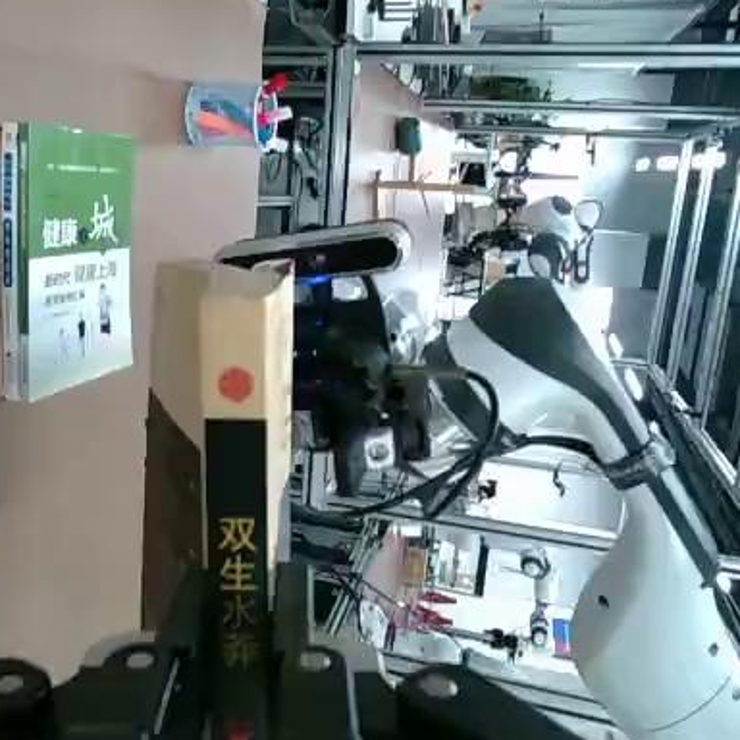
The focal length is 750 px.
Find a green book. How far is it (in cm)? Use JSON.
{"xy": [78, 184], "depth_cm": 68.3}
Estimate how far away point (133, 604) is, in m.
0.994
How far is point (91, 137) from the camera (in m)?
0.693
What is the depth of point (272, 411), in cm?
13.0
